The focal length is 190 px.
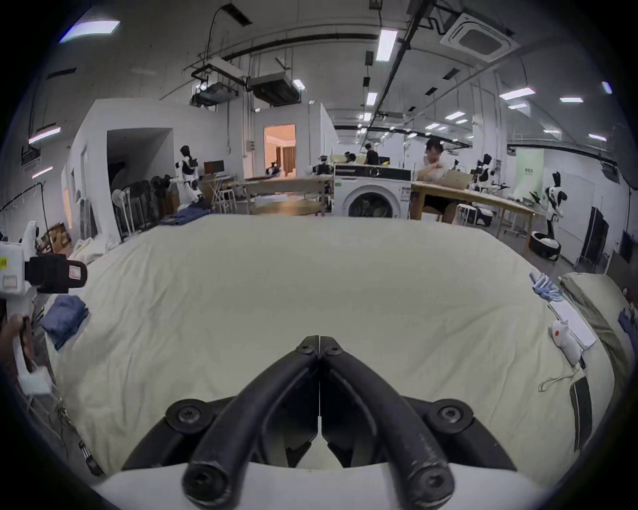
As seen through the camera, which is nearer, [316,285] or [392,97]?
[316,285]

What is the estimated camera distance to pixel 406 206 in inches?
52.00

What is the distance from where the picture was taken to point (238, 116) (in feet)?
15.075

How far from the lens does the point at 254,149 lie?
5.616m

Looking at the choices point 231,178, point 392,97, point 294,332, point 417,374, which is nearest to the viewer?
point 417,374

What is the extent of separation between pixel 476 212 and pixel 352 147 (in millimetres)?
6376

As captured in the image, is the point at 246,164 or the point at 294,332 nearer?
the point at 294,332

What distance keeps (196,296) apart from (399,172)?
4.627ft

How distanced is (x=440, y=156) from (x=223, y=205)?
4.371 meters

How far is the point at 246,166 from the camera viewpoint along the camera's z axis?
5493 millimetres

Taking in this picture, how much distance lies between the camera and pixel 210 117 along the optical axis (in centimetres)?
419.7

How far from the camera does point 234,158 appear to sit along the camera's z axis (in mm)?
5210

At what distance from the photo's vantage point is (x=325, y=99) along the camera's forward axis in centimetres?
644.0

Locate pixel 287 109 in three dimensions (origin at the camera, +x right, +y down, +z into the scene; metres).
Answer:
(-1.021, -4.806, 4.969)

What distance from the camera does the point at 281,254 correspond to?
0.550 meters

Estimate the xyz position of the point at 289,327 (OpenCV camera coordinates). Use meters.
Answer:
(-0.048, 0.119, 0.295)

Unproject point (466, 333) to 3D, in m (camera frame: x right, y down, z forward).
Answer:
(0.264, 0.139, 0.250)

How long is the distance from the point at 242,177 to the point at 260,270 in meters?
6.107

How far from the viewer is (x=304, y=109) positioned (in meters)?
4.958

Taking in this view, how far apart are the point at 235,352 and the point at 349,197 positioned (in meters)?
1.314

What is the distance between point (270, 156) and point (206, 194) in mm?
3072

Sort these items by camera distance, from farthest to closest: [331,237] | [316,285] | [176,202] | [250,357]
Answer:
[176,202]
[331,237]
[316,285]
[250,357]
